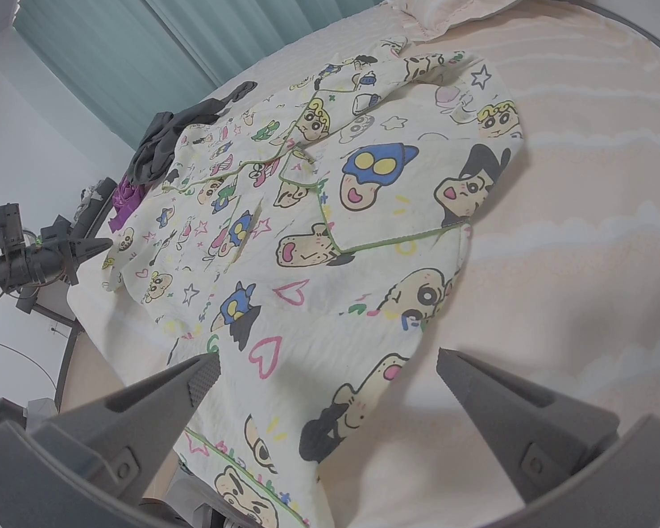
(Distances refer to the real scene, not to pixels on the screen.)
[request] How far from the spot at pixel (342, 391) is the spot at pixel (178, 63)?
[reply] ~218.8 centimetres
[request] How much distance separates the camera from the spot at pixel (487, 317)?
[reply] ~9.9 centimetres
[request] Which sits closer to the camera, the spot at pixel (178, 63) or the spot at pixel (342, 391), in this frame?
[reply] the spot at pixel (342, 391)
[request] Of the spot at pixel (163, 106) and the spot at pixel (428, 52), which sits deeper in the scene?
[reply] the spot at pixel (163, 106)
[request] checking depth order, the spot at pixel (189, 302) or the spot at pixel (255, 148) nearer the camera?
[reply] the spot at pixel (189, 302)
